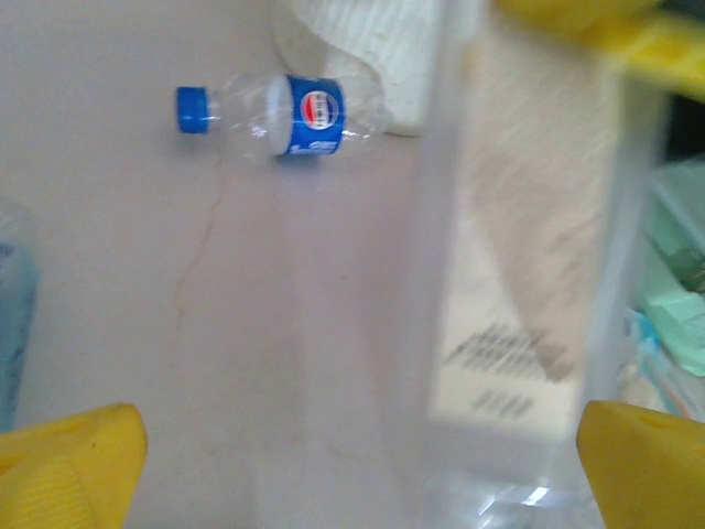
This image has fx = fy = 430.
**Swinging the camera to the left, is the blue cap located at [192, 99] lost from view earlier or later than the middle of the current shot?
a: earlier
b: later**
b

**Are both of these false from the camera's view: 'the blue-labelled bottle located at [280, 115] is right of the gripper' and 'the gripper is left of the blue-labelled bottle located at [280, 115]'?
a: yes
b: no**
a

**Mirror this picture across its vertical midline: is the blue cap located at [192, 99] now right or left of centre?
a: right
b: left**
a

